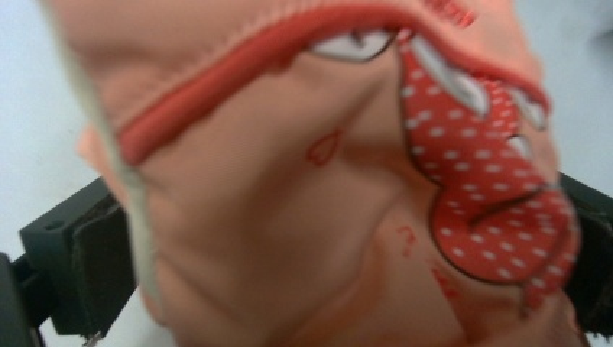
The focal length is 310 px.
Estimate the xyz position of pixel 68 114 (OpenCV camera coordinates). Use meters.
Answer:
(-0.093, -0.023, 0.122)

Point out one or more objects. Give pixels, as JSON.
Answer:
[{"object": "glove", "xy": [289, 217]}]

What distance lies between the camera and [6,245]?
112 mm

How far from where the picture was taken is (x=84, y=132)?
121 millimetres

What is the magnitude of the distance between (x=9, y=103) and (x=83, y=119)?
30 millimetres

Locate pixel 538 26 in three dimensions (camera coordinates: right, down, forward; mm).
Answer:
(100, -63, 134)

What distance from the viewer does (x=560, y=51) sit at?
0.132 m

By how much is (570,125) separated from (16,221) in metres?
0.216

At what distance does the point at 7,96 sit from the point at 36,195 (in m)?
0.043

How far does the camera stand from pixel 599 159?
124mm

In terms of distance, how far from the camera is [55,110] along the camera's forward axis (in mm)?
122

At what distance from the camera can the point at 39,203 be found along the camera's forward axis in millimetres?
115

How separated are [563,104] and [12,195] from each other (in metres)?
0.218

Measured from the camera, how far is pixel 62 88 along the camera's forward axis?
0.124 m

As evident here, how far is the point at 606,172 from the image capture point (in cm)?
12.3
